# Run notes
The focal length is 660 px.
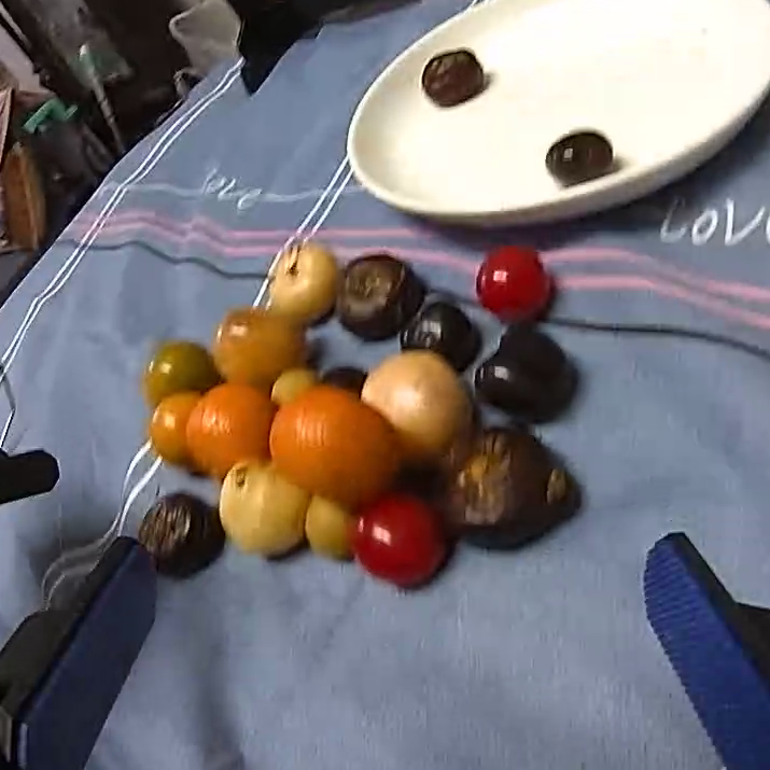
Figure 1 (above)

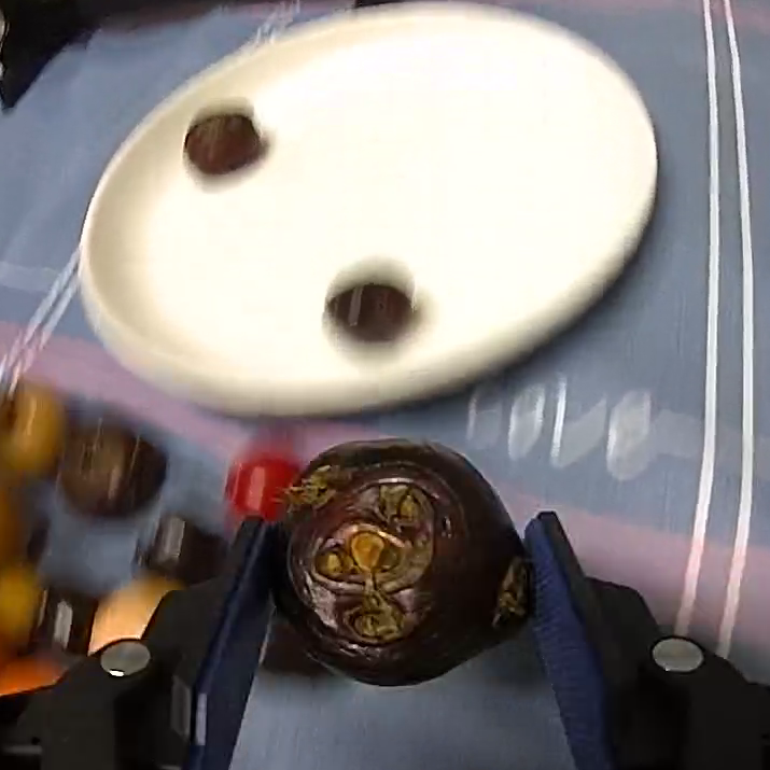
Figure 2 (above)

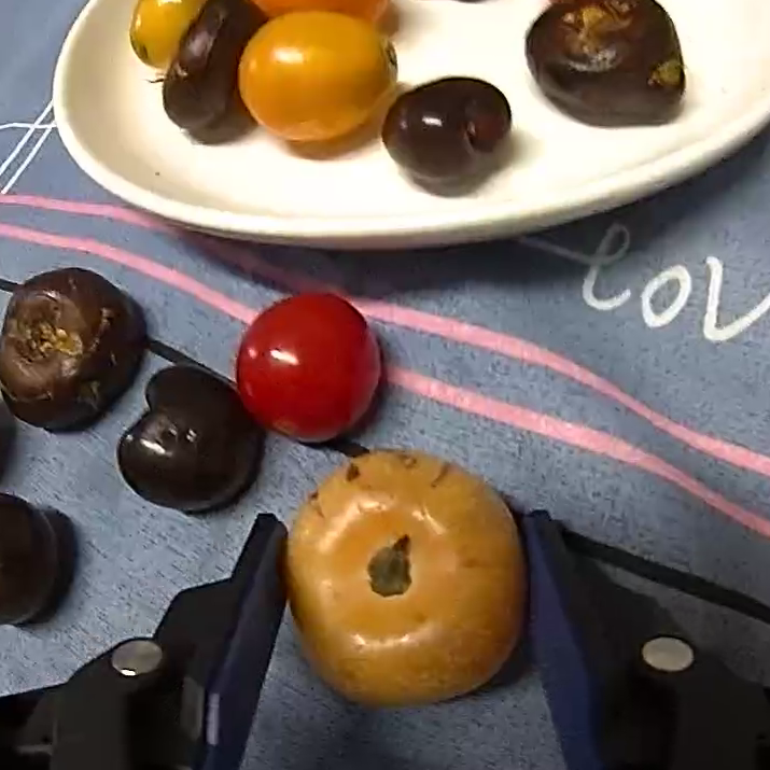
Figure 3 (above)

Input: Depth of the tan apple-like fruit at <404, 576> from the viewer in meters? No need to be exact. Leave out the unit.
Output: 0.10
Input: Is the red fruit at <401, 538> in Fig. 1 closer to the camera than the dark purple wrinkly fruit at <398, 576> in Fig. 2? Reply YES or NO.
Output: NO
